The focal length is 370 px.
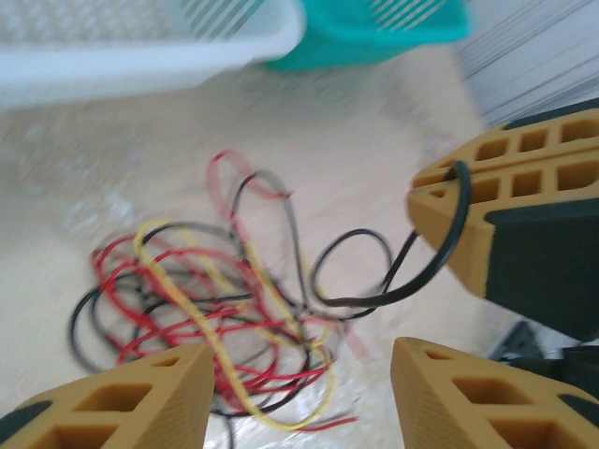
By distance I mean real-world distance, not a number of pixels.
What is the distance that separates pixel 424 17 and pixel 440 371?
0.474 meters

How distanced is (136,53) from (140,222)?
123mm

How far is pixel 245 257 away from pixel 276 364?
0.088 m

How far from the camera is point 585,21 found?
1.703ft

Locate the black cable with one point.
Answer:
[427, 275]

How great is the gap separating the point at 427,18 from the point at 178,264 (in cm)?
40.3

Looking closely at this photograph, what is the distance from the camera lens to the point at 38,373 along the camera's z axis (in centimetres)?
21.2

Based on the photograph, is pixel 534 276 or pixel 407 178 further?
pixel 407 178

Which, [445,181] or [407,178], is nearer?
[445,181]

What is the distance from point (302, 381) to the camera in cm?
29.7

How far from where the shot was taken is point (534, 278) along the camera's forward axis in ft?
0.342

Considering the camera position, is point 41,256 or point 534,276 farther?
point 41,256

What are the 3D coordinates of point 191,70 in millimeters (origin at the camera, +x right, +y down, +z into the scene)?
(-59, -85, 205)

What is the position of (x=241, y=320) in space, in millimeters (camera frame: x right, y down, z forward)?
(-43, 77, 287)

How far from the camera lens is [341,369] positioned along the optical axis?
1.074 ft

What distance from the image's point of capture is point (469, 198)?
0.105 meters

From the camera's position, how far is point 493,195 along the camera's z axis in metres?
0.114

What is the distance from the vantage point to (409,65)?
516 mm

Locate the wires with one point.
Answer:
(211,309)
